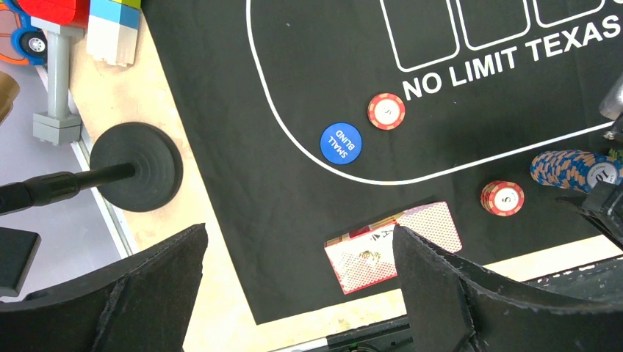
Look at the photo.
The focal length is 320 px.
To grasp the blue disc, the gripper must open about 4.9 cm.
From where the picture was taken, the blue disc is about 37.0 cm away.
